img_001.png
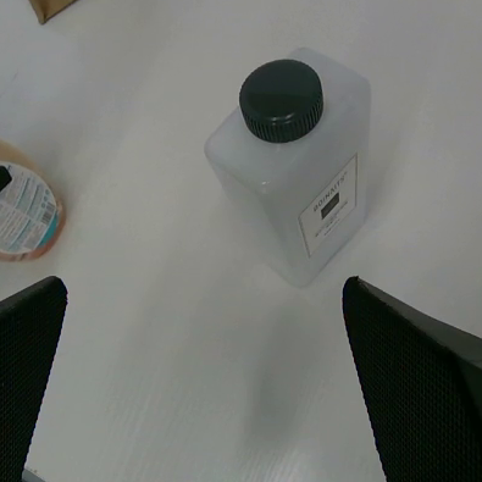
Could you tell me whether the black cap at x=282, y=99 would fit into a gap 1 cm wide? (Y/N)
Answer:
N
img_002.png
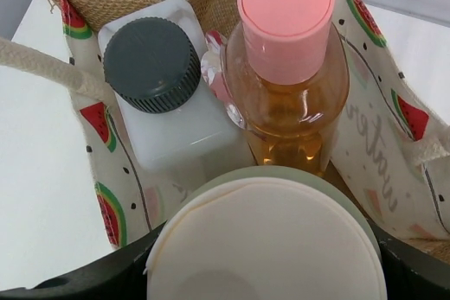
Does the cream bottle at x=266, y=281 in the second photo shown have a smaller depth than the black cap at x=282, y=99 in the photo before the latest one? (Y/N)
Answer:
Y
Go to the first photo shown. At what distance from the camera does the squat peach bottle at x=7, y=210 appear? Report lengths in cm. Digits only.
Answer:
36.0
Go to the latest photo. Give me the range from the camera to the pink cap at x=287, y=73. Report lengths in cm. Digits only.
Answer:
11.0
